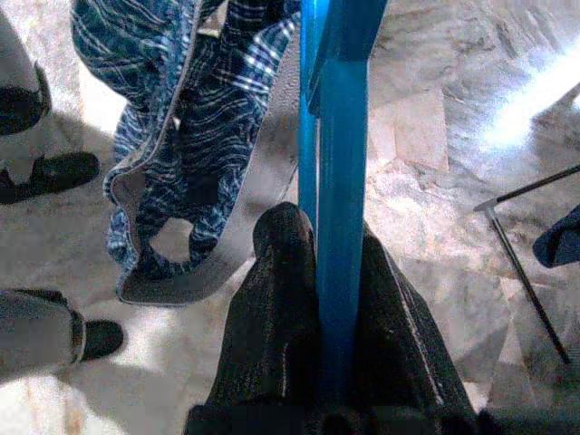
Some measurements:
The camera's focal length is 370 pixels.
### Looking at this photo, what's the depth of the surface at x=438, y=313, in meters?
~0.957 metres.

### What's the camera's distance to the surface at x=474, y=362, in meters?
~0.952 metres.

### Estimate depth: the surface at x=422, y=115. [meters]
~1.157 metres.

### The surface at x=489, y=343 — depth, in meters?
~0.986 metres.

### Please report the distance between the lens and the surface at x=531, y=375. [meters]
~1.004 metres.

